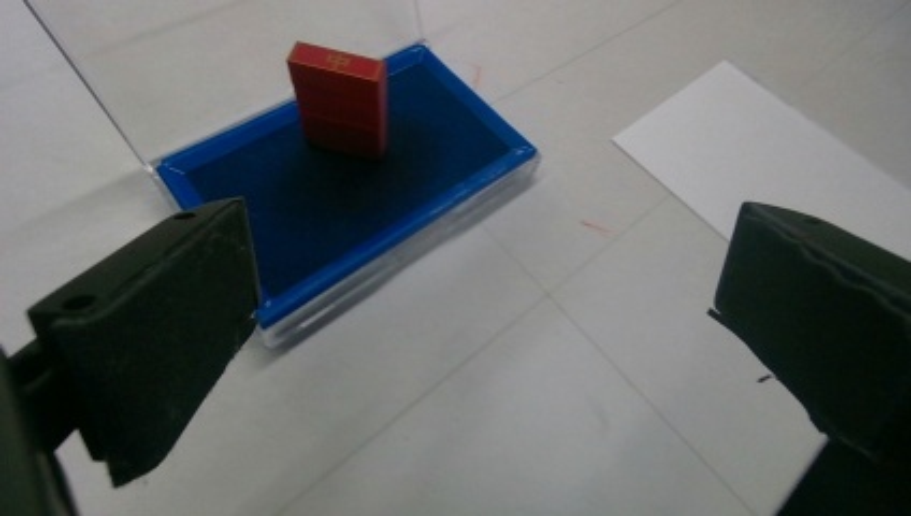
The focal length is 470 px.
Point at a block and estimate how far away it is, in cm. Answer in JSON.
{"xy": [336, 78], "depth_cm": 16.0}
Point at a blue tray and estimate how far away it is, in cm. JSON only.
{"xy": [336, 207], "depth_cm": 18.1}
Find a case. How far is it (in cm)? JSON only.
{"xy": [179, 61], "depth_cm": 22.6}
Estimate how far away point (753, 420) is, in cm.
17.5
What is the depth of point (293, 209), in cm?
17.8
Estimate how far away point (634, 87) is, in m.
0.255
